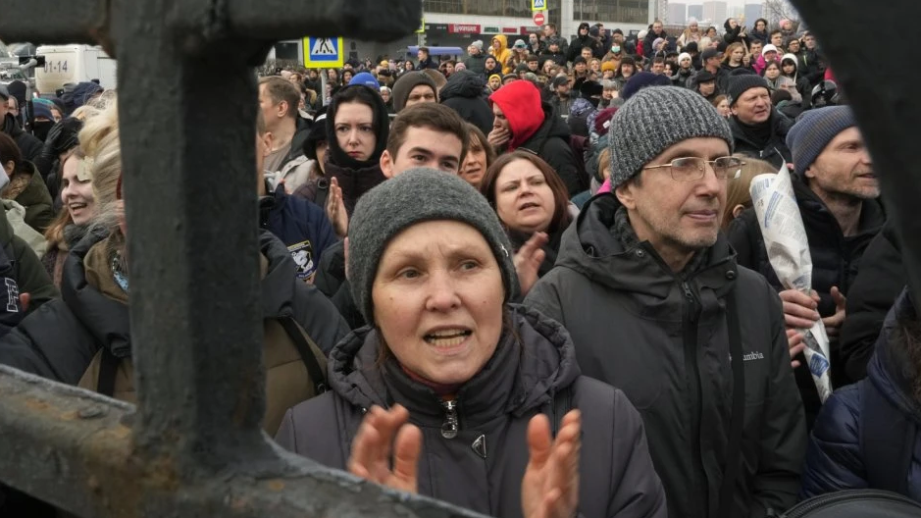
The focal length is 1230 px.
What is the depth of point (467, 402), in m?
1.473
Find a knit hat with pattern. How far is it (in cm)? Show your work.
Location: (660, 128)
Opposite edges: (610, 151), (710, 104)
Apparent size = √((710 - 610)² + (151 - 104)²) = 110 px
True size ≈ 17.9 cm
Distance = focal length × true size / apparent size = 1230 × 17.9 / 110 = 200.2 cm
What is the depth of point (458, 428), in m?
1.469
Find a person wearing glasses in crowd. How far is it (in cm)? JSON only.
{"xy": [682, 328], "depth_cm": 180.6}
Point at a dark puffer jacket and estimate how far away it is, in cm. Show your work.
Location: (503, 436)
Opposite edges: (332, 384), (658, 480)
Apparent size = √((658 - 332)² + (480 - 384)²) = 340 px
True size ≈ 40.9 cm
Distance = focal length × true size / apparent size = 1230 × 40.9 / 340 = 148.0 cm
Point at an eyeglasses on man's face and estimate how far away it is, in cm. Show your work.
Location: (700, 166)
Opposite edges: (643, 170), (741, 166)
Apparent size = √((741 - 643)² + (170 - 166)²) = 98 px
True size ≈ 15.5 cm
Distance = focal length × true size / apparent size = 1230 × 15.5 / 98 = 194.5 cm
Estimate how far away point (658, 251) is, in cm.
189.4
